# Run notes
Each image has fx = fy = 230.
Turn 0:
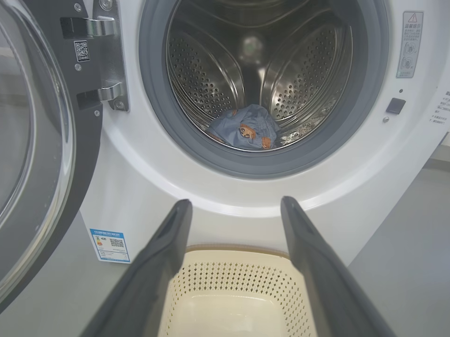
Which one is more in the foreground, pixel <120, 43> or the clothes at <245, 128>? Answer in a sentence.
Of pixel <120, 43> and the clothes at <245, 128>, the lower depth value goes to pixel <120, 43>.
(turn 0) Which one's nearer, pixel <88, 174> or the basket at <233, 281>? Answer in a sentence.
Comparing how far pixel <88, 174> and the basket at <233, 281> are from the camera, the nearer is pixel <88, 174>.
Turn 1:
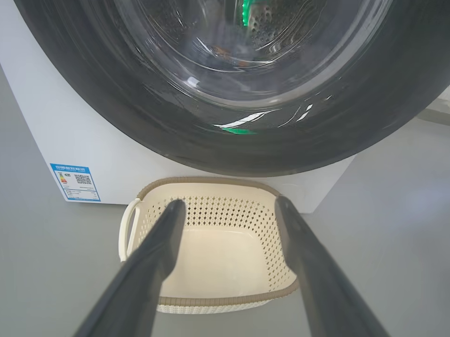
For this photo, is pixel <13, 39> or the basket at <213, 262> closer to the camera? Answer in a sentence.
Between pixel <13, 39> and the basket at <213, 262>, the lens is nearest to pixel <13, 39>.
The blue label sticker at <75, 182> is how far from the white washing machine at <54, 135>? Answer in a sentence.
The straight-line distance between the white washing machine at <54, 135> and the blue label sticker at <75, 182> is 4.4 in.
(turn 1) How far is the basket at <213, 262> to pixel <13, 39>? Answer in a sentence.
distance from the basket at <213, 262> to pixel <13, 39> is roughly 18.0 in
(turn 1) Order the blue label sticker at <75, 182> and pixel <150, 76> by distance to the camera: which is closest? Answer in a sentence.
Between the blue label sticker at <75, 182> and pixel <150, 76>, the one closer to the camera is pixel <150, 76>.
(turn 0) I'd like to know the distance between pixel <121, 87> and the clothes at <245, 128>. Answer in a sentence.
The estimated distance from the clothes at <245, 128> to pixel <121, 87> is 9.7 in.
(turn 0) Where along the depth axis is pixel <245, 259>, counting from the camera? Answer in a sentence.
Pixel <245, 259> appears at a camera distance of 18.4 in.
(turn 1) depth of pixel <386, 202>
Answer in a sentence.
From where the picture was taken, pixel <386, 202> is about 26.1 in away.
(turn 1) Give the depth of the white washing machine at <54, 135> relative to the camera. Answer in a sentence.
The depth at the white washing machine at <54, 135> is 14.3 in.
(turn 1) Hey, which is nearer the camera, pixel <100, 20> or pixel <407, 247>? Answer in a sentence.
Depth-wise, of pixel <100, 20> and pixel <407, 247>, the nearer is pixel <100, 20>.
